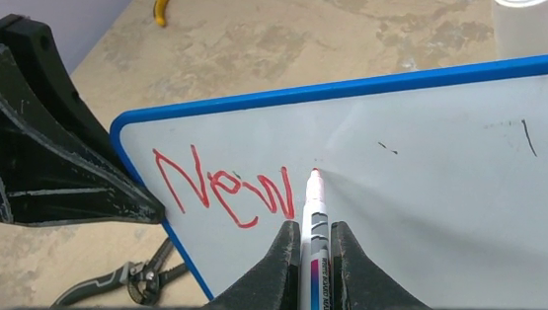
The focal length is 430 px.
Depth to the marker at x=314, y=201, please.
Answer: roughly 0.171 meters
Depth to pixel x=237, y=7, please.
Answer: roughly 0.629 meters
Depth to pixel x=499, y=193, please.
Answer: roughly 0.177 meters
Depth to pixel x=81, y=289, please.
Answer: roughly 0.463 meters
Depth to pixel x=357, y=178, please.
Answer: roughly 0.201 meters
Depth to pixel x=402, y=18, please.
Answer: roughly 0.478 meters
